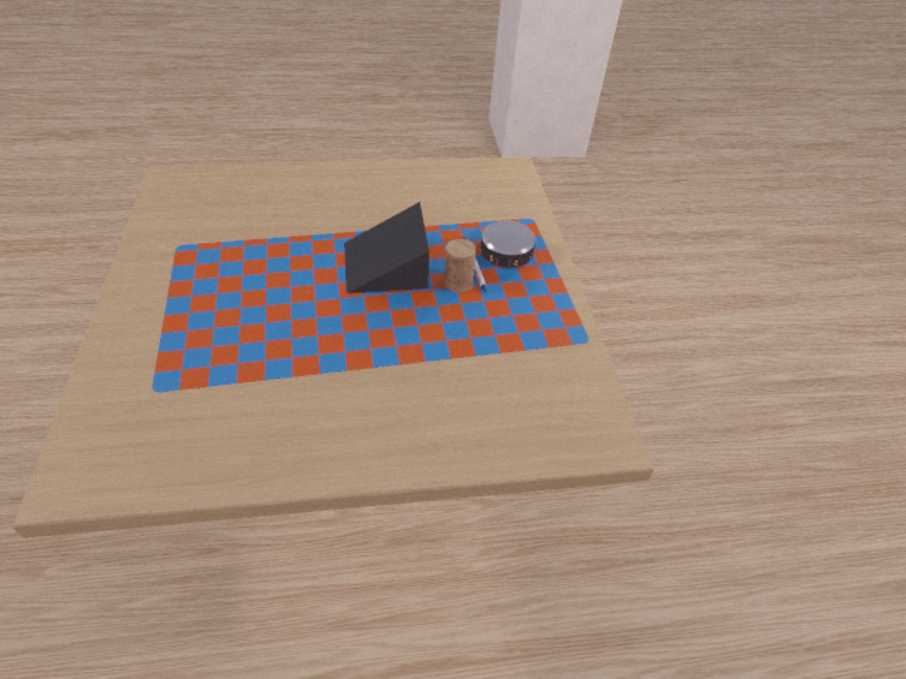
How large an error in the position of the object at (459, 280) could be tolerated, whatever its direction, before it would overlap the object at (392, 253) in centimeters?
approximately 2.6 centimeters
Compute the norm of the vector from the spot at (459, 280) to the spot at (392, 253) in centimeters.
approximately 10.6 centimeters
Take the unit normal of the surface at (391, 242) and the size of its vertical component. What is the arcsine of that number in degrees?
approximately 59 deg
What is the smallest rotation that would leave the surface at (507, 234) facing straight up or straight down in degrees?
approximately 0 deg
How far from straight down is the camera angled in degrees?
approximately 42 deg
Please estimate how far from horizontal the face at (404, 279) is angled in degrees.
approximately 90 deg
